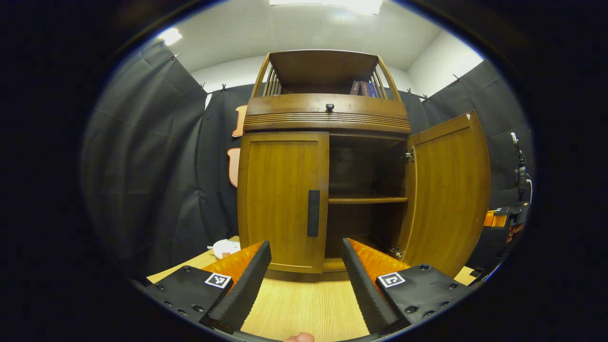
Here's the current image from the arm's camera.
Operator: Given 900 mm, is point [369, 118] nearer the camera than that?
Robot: yes
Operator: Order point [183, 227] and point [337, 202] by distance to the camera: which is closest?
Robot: point [337, 202]
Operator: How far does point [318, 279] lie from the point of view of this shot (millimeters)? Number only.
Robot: 461
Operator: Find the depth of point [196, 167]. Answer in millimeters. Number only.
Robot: 911
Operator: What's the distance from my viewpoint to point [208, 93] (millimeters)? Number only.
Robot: 1035
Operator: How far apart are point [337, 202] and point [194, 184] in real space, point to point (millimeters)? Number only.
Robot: 992
